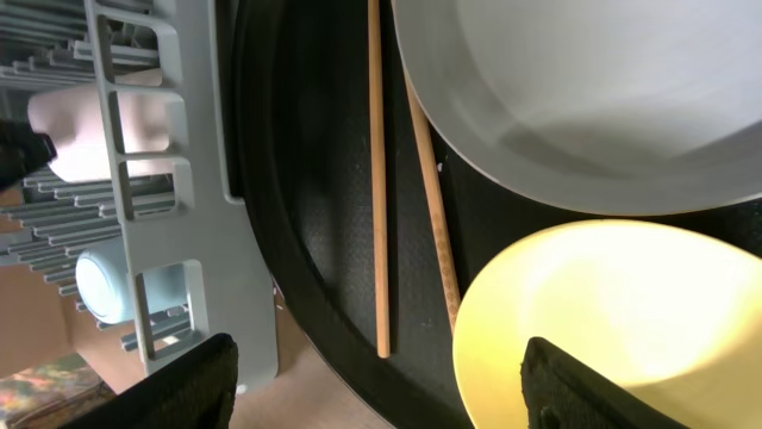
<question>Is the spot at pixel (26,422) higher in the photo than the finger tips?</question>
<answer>No.</answer>
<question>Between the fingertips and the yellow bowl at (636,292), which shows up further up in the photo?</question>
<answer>The yellow bowl at (636,292) is further up in the photo.</answer>
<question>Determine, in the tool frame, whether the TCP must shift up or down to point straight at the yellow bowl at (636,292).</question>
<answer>Shift down.</answer>
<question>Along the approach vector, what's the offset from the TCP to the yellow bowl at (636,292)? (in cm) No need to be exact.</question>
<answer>6 centimetres ahead.</answer>
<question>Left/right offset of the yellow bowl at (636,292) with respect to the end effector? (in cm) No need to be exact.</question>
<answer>10 centimetres to the right or so.</answer>
